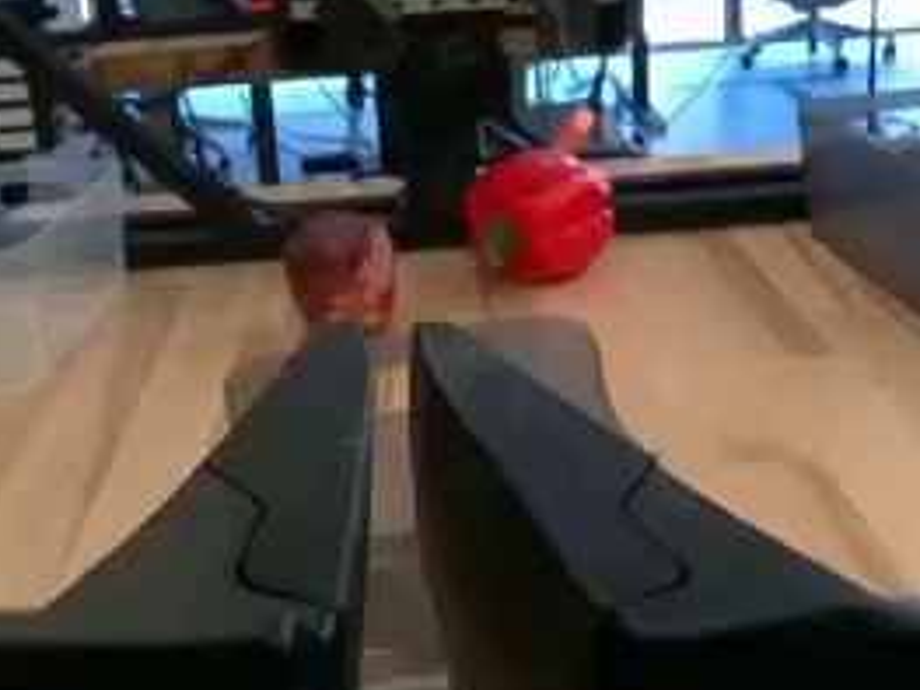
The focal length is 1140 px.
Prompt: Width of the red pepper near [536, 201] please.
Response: About 4 in, judging by the image.

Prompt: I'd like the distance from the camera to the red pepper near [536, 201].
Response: Around 27 in.

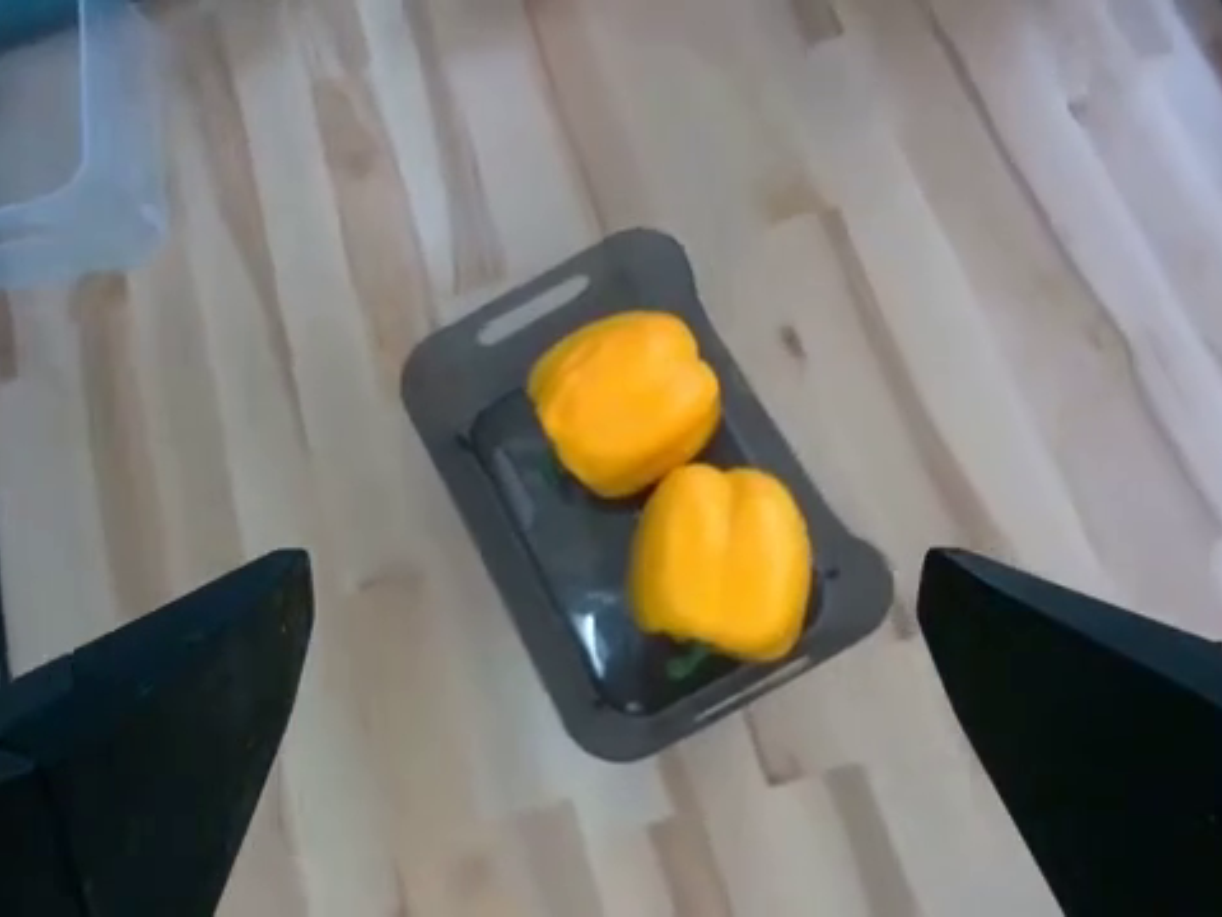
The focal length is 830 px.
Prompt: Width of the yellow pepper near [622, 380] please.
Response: About 3 in, judging by the image.

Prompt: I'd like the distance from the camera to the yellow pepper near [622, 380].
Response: Around 14 in.

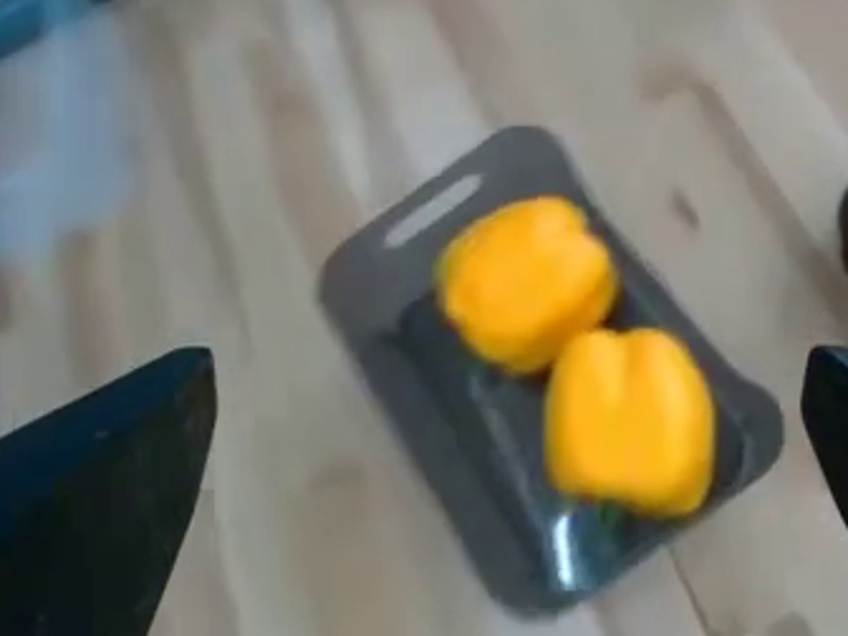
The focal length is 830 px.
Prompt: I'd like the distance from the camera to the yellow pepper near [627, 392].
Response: Around 14 in.

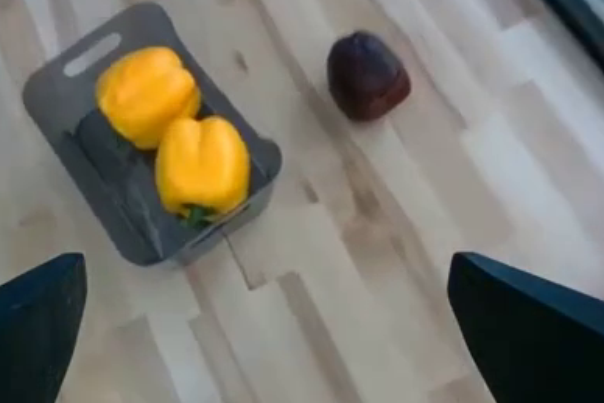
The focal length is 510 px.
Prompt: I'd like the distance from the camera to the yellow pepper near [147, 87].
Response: Around 16 in.

